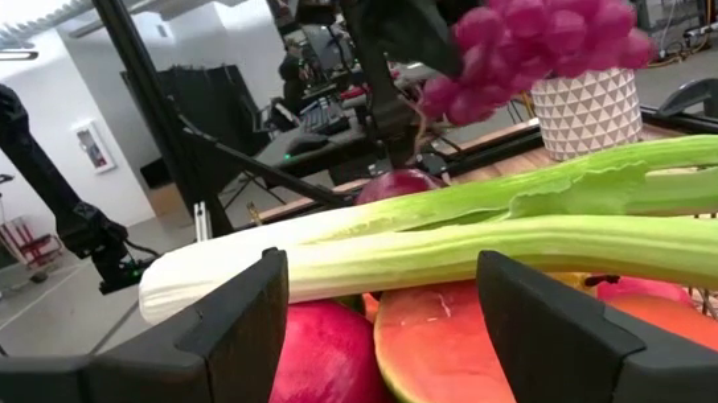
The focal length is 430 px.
Find the distance between point x=487, y=345 and the camera. Give it in meters. Digits only. -> 0.15
Find the distance between the watermelon slice at x=458, y=350 and the camera. Give it in meters. Digits only. -> 0.15
Find the distance between point x=657, y=198 and the camera. Give it in meters. Digits only. -> 0.15
Find the distance between point x=247, y=53 and the camera. Give it in meters. Digits only. -> 5.24
Find the distance between point x=236, y=28 and the camera. Give it in meters. Digits only. -> 5.14
